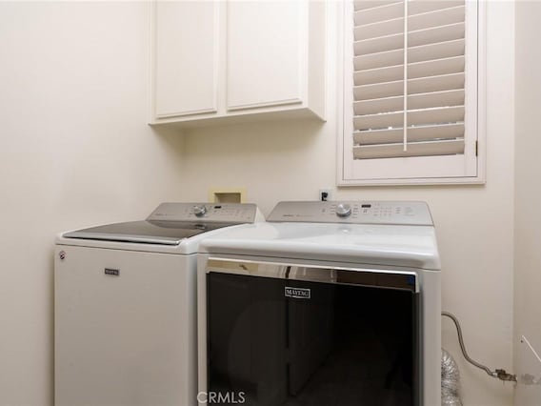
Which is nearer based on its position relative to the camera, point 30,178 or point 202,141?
point 30,178

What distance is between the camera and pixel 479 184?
1.47 metres

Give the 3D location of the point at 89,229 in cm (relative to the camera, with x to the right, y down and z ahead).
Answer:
(-70, 10, 133)

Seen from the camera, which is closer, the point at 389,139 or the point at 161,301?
the point at 161,301

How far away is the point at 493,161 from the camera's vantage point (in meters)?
1.46

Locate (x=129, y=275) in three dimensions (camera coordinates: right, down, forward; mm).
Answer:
(-473, 244, 1152)

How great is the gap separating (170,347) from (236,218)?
0.61 meters

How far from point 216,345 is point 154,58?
4.74ft

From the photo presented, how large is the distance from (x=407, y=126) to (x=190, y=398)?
55.0 inches

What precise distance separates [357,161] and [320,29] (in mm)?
661

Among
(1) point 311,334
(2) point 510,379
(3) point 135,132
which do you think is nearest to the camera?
(1) point 311,334

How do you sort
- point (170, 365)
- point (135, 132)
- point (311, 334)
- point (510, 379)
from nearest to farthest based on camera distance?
point (311, 334) → point (170, 365) → point (510, 379) → point (135, 132)

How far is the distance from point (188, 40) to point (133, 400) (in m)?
1.55

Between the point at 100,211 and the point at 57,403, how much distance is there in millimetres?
757

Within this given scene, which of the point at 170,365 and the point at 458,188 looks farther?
the point at 458,188

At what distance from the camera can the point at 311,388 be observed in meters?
0.95

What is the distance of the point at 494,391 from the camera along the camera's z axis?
1.45m

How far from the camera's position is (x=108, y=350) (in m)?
1.20

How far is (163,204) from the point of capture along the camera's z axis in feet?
5.88

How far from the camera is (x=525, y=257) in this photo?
128 cm

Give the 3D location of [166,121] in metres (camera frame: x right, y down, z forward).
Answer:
(-0.53, -0.42, 1.76)

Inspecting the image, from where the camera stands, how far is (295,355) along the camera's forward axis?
95 centimetres

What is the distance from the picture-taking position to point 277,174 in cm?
184
